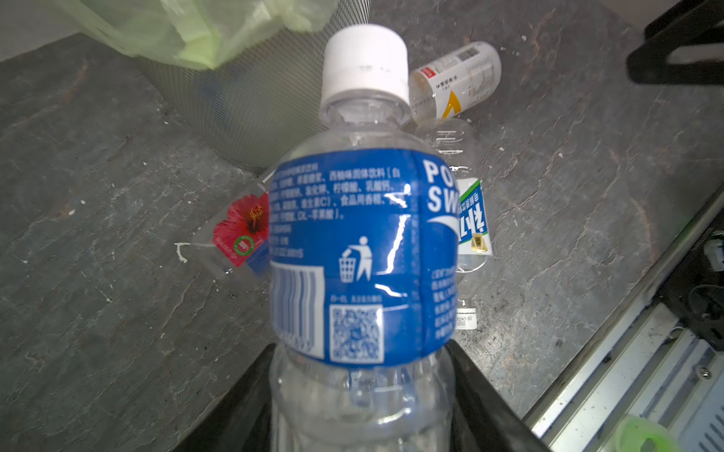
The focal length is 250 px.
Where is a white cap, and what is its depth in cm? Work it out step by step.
Location: (365, 52)
Edge pixels: (323, 64), (407, 64)
Size in the image = 407 - 323 = 84 px
Real size ~ 2.8 cm
Depth = focal length * real size / size in the image = 250 * 2.8 / 84 = 8.3 cm
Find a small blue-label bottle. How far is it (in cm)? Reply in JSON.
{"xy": [365, 196], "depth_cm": 6.2}
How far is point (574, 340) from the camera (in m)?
0.263
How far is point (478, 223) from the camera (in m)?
0.236
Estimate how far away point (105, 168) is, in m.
0.305
